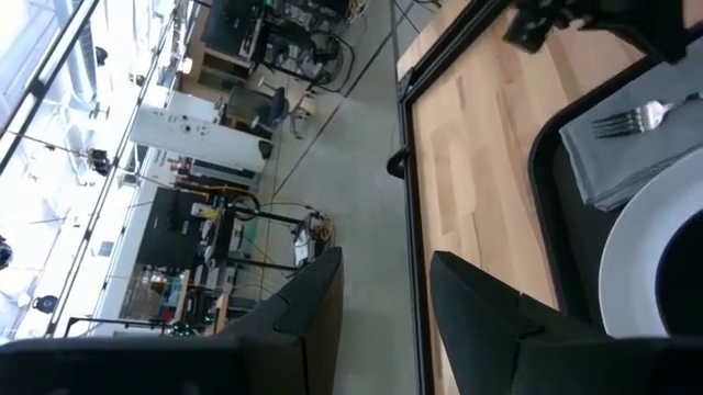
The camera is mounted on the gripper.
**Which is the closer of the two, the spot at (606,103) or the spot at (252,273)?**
Going with the spot at (606,103).

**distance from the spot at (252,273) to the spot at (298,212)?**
Around 1.0 m.

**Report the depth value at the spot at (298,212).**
Estimated at 4.0 m.

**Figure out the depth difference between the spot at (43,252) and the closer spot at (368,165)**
The gap is 1.0 m.

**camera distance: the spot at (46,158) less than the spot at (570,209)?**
no

